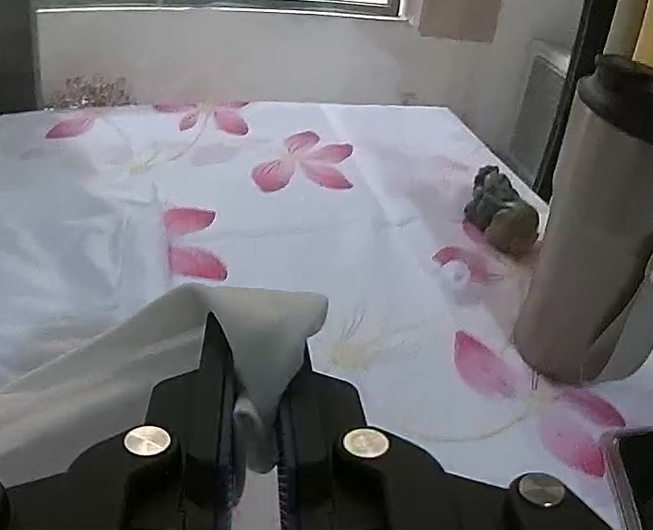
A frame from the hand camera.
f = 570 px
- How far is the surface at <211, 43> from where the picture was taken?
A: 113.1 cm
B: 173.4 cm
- B
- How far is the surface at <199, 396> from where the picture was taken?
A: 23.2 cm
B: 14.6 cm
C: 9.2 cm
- C
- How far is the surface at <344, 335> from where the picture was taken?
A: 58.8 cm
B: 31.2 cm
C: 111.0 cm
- B
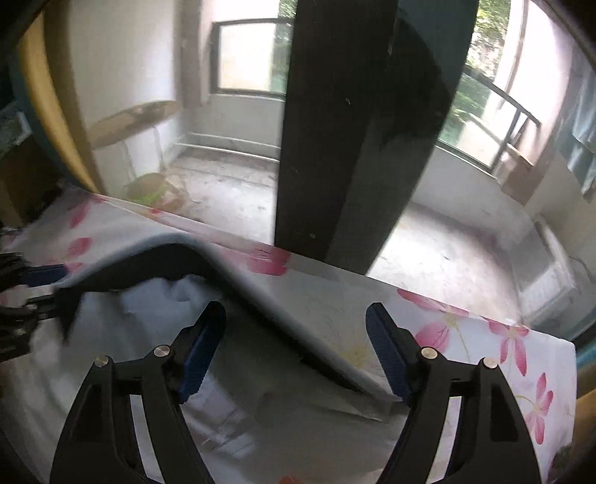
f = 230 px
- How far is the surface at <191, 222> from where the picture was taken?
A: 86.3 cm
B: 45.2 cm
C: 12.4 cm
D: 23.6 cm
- D
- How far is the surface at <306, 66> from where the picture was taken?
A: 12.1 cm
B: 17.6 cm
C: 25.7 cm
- A
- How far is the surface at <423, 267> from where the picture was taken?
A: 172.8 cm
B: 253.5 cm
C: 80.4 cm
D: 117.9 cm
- D
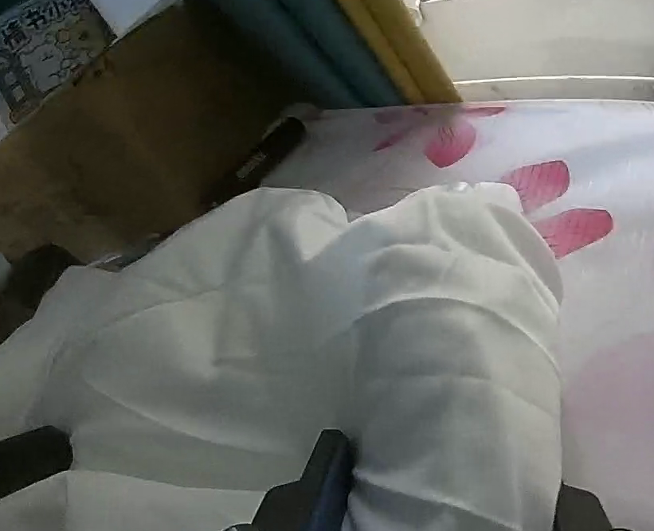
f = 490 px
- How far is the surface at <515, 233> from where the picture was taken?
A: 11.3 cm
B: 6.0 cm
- A
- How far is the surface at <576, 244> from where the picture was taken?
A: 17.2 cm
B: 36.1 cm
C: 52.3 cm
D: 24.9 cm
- A
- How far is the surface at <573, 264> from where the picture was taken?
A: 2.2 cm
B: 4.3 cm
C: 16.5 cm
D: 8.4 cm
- C
